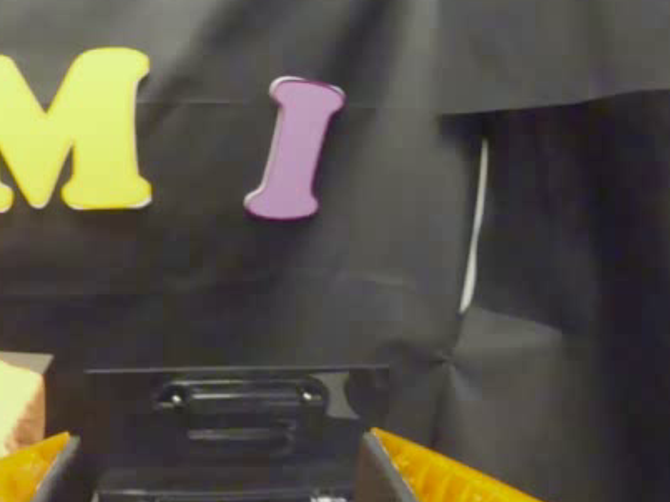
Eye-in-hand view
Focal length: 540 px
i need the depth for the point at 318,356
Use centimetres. Roughly 99.6 centimetres.
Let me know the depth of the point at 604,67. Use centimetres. Roughly 58.7 centimetres.
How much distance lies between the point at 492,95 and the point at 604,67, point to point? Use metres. Roughly 0.240 metres.
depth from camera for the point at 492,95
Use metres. Roughly 0.806 metres.
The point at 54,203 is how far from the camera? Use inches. Roughly 31.4 inches.
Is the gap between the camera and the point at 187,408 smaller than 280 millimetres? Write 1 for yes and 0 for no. 0
